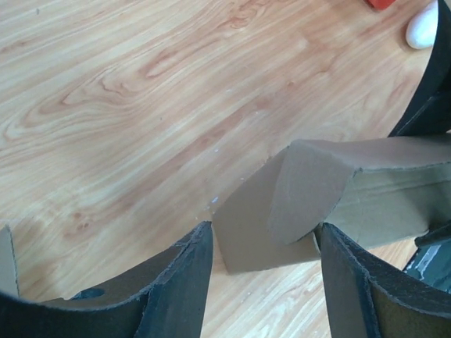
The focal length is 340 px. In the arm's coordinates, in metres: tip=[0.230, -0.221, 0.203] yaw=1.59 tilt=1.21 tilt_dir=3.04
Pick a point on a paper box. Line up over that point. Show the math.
Paper box: at (386, 186)
Spot straight below the gripper: (202, 265)
Error right in the image: about 0.066 m
Error up in the image: about 0.028 m
Image right, in the arm's axes = (cos(yaw), sin(yaw)) = (cos(1.59), sin(1.59)) = (-0.019, 1.000)
Image up, in the arm's axes = (-sin(yaw), cos(yaw)) = (-1.000, -0.019)
Move = error right * image right + error up * image up = 0.066 * (-0.019, 1.000) + 0.028 * (-1.000, -0.019) = (-0.029, 0.065) m
Target = tip + move = (0.230, -0.221) + (-0.029, 0.065) = (0.201, -0.156) m
Length of the move = sqrt((-0.029)^2 + 0.065^2) = 0.071 m
Lined up before the move (within 0.02 m)? 0.071 >= 0.02, so no
